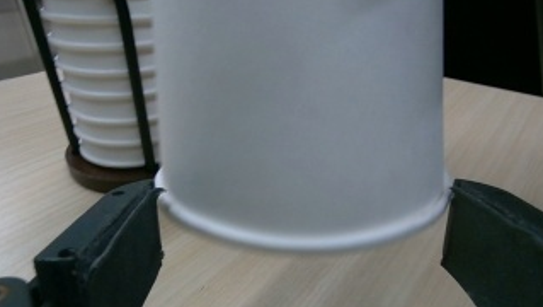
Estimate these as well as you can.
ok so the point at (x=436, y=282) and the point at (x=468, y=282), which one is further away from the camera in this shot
The point at (x=436, y=282)
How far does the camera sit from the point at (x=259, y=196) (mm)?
77 mm
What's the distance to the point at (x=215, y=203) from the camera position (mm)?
82 mm
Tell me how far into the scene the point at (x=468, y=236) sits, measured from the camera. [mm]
84 mm
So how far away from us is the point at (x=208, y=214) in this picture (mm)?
84 mm
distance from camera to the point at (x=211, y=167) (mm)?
80 mm
